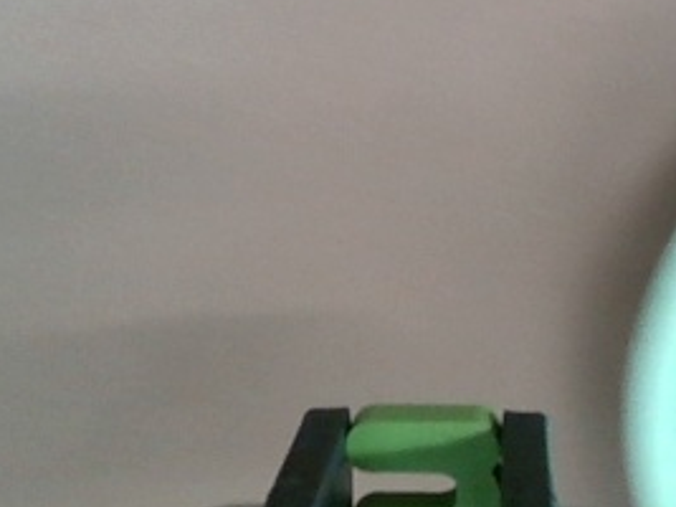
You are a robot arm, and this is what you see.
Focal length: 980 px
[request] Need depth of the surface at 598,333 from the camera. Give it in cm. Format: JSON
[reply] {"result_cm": 26.2}
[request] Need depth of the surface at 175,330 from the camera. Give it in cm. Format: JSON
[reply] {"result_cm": 28.0}
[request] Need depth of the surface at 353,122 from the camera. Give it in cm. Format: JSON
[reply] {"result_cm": 25.4}
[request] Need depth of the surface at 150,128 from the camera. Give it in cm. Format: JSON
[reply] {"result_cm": 26.2}
